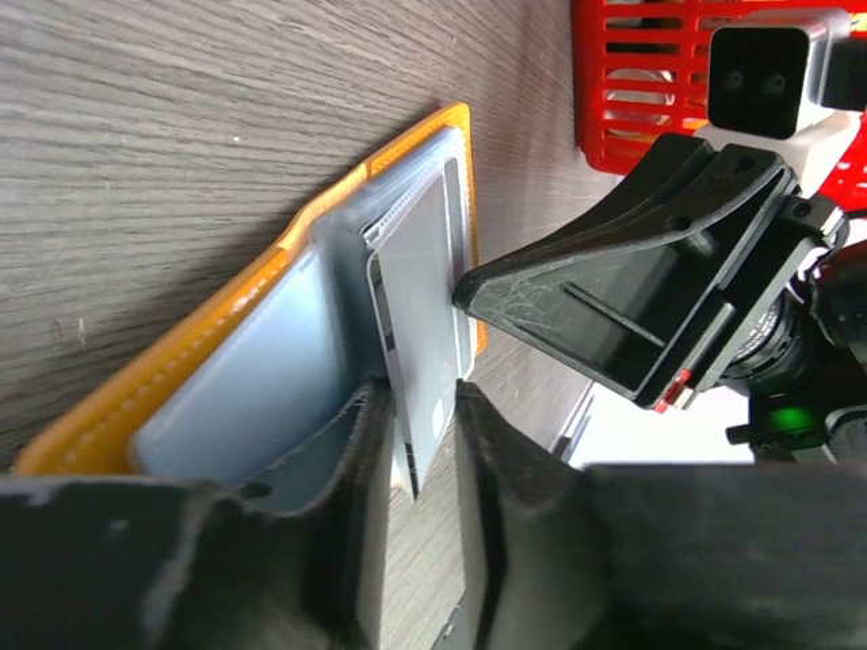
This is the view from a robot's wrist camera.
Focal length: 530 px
The distance from the gripper fingertips to the tan-orange bifold card holder at pixel (344,304) is what?
Options: 0.056m | 0.035m
0.035m

How far do I shift left or right to line up with the orange cover at pixel (86,443)?
Options: 0.049m to the right | 0.049m to the left
0.049m to the left

